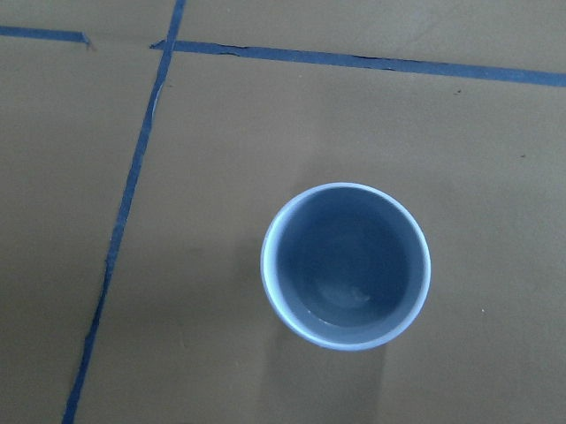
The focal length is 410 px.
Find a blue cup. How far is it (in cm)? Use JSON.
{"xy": [347, 260], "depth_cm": 28.5}
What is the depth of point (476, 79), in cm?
30.1
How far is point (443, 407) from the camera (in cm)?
26.7
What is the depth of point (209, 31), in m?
0.352
